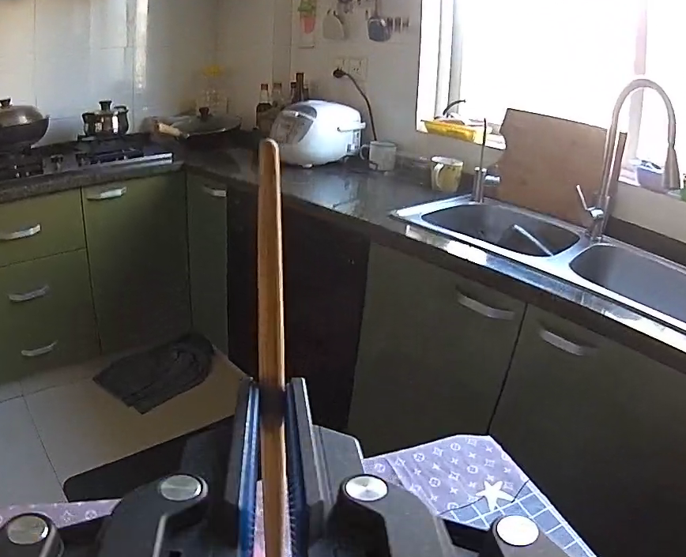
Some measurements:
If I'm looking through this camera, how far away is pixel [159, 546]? Maybe 0.06 metres.
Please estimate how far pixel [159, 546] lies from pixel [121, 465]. That's roughly 1.51 metres.
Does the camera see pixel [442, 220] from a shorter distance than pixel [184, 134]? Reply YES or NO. YES
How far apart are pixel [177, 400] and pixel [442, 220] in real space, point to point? Best guess: 1.12 metres.
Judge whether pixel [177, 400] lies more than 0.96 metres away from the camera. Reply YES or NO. YES
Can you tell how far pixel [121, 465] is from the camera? 1.32 metres.
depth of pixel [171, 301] 1.83 metres from the camera.
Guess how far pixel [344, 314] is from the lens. 1.24 metres or so.
